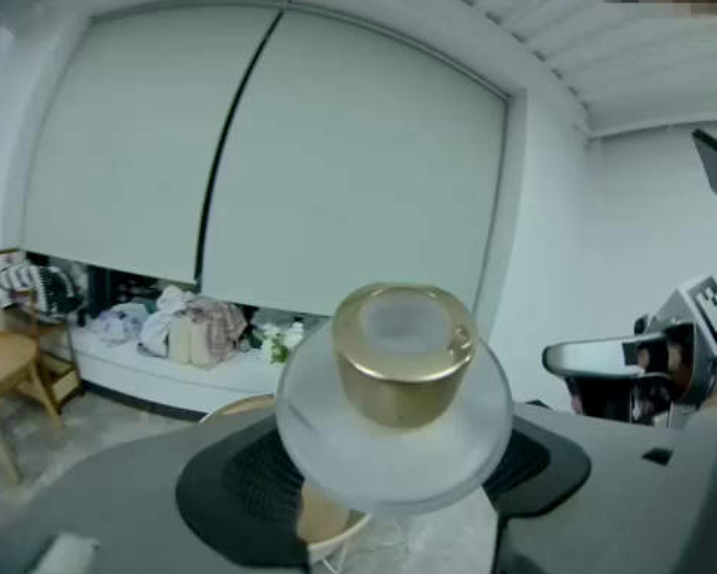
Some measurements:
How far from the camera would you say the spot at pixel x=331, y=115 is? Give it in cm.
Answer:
Maybe 113.7 centimeters.
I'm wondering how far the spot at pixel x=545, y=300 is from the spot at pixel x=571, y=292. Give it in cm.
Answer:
Somewhere around 33.4 centimeters.
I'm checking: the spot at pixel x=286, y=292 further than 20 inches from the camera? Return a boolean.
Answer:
True
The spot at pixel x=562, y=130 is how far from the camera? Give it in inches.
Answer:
About 44.3 inches from the camera.
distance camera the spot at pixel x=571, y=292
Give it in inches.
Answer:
The camera is 50.0 inches from the spot at pixel x=571, y=292.
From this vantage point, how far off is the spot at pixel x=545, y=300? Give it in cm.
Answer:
125.0 centimeters from the camera.
